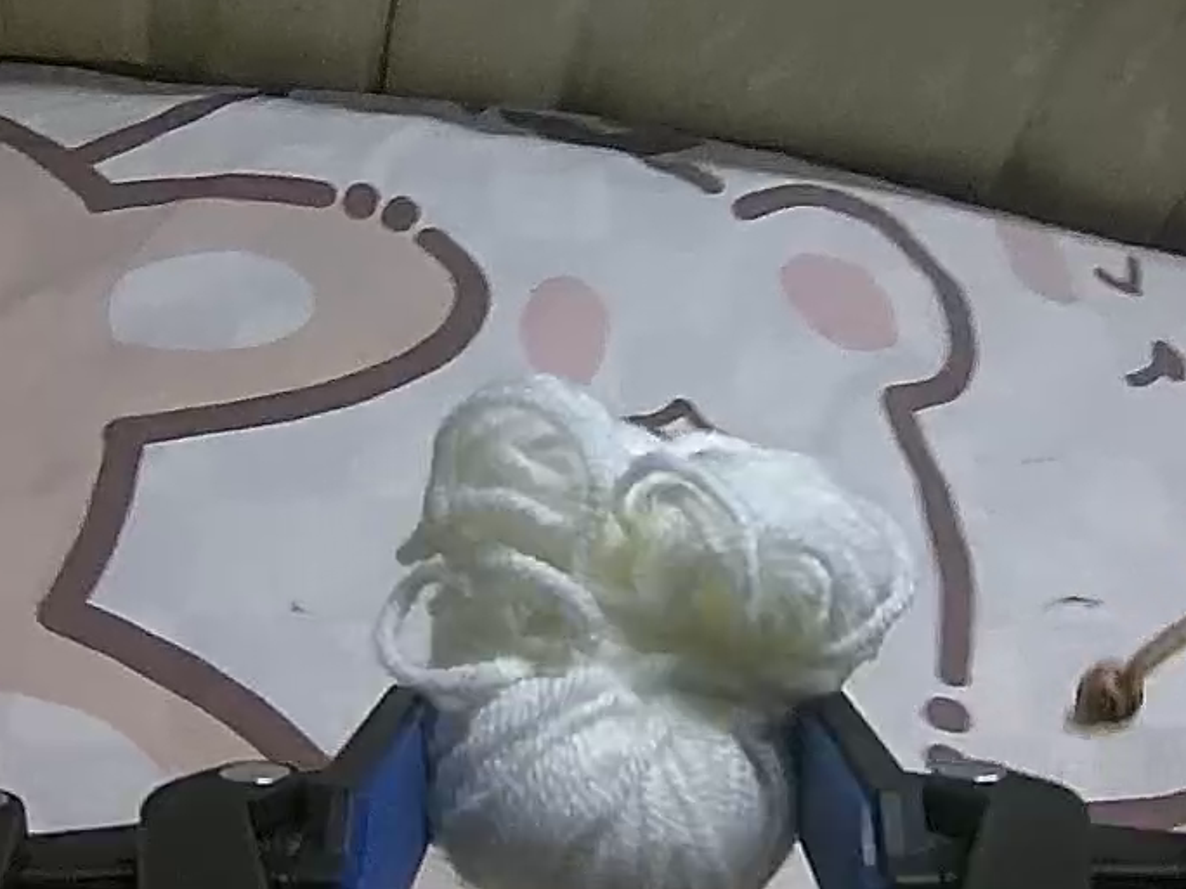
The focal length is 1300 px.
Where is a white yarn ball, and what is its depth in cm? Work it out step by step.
Position in the image: (633, 603)
Opposite edges: (388, 599), (777, 725)
Size in the image = √((777 − 388)² + (725 − 599)²) = 409 px
True size ≈ 4.6 cm
Depth = focal length × true size ÷ size in the image = 1300 × 4.6 ÷ 409 = 14.6 cm
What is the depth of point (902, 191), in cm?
51.2
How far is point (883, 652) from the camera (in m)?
0.363
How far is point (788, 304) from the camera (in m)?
0.450
